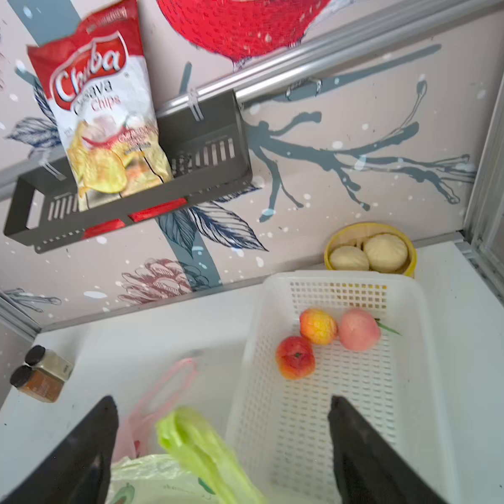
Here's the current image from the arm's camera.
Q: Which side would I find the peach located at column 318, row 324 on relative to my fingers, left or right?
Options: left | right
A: right
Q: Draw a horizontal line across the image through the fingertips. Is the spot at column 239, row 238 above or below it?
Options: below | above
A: above
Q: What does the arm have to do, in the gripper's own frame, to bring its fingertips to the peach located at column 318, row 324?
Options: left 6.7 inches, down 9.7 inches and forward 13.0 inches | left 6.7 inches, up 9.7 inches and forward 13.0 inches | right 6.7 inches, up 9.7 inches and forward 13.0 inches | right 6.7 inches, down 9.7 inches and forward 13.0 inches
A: right 6.7 inches, down 9.7 inches and forward 13.0 inches
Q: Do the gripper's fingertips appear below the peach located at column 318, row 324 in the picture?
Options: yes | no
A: yes
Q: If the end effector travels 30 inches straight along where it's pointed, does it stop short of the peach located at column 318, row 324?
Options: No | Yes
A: No
